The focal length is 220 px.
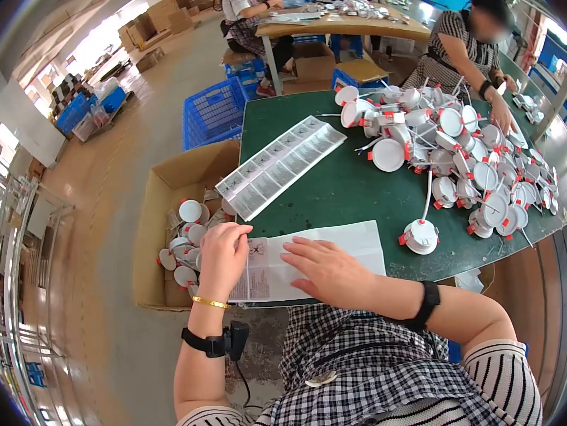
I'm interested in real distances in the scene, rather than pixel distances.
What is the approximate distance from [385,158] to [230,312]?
1058 mm

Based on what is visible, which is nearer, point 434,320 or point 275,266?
point 434,320

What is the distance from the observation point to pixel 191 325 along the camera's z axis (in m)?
0.28

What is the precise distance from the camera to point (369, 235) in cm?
38.4

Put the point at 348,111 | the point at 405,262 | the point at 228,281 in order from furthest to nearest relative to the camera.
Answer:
the point at 348,111 → the point at 405,262 → the point at 228,281

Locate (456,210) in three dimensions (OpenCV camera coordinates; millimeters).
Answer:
(385, -6, 373)

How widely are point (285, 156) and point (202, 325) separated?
39.1 cm

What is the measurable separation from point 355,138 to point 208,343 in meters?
0.53

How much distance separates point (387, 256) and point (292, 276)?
182 mm

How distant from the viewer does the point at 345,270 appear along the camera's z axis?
28.1cm

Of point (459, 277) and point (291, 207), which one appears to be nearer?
point (291, 207)

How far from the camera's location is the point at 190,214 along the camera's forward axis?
632mm

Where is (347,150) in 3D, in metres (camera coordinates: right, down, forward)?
(0.149, -0.147, 0.485)

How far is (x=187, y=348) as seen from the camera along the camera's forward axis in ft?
0.84

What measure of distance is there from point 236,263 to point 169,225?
1.611 ft

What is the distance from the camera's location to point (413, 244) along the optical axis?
350mm

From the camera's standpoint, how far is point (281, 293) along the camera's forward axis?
375mm

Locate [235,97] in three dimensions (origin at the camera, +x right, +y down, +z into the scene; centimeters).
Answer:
(-39.3, -92.8, 155.6)

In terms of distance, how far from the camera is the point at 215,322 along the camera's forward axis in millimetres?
285

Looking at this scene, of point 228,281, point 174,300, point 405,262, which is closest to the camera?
point 228,281

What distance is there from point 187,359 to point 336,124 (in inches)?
23.35

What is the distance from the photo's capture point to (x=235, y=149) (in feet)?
2.12
